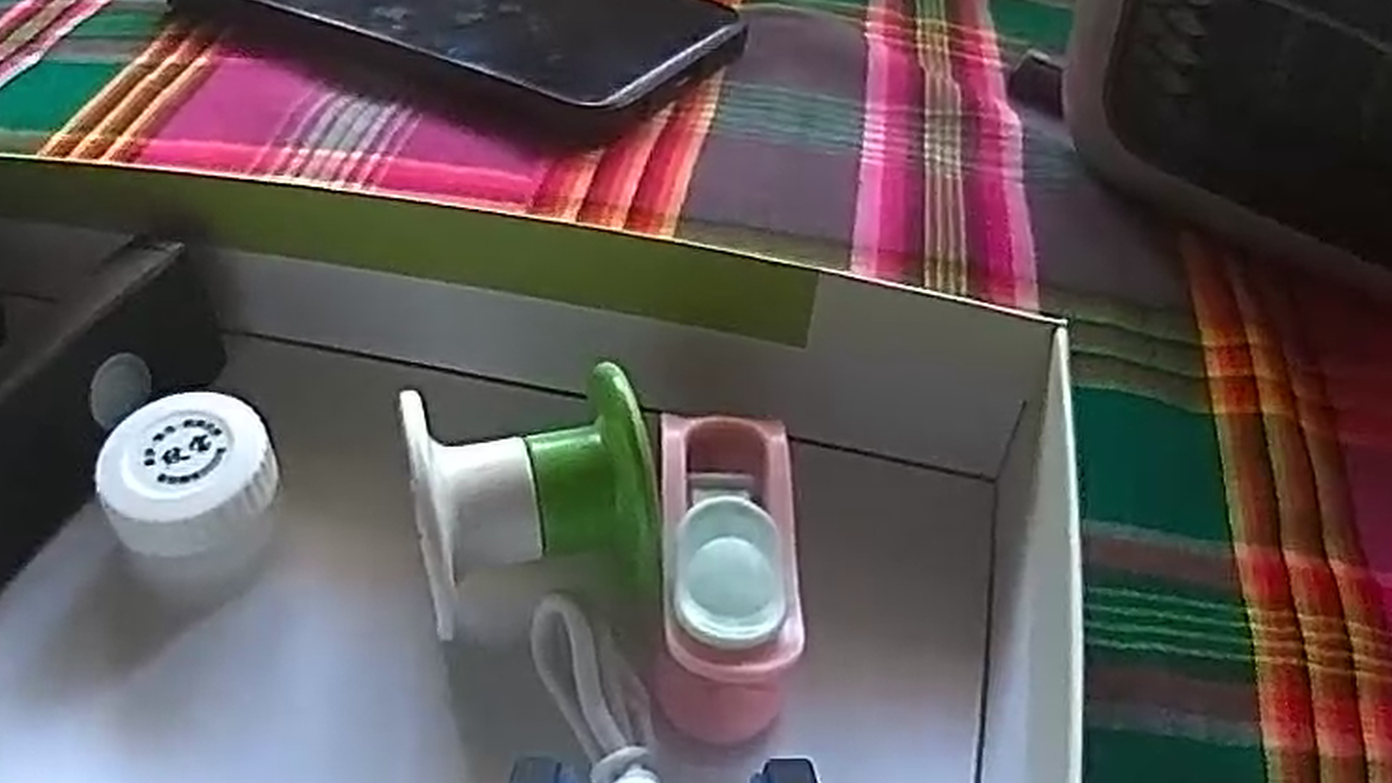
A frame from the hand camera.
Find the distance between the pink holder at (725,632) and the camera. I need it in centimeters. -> 13.8cm
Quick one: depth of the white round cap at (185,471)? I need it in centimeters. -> 15.4cm
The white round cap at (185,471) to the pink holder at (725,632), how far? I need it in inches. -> 3.1in
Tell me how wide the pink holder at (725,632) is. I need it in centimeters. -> 1.7cm
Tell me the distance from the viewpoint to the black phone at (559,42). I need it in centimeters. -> 26.4cm
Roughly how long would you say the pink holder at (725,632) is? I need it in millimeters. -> 45mm
